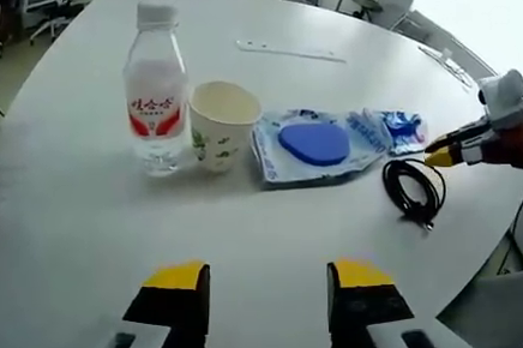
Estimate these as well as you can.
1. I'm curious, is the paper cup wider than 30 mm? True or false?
True.
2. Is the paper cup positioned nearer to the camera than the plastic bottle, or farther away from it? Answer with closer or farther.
Farther.
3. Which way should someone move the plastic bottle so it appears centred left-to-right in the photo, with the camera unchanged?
Right.
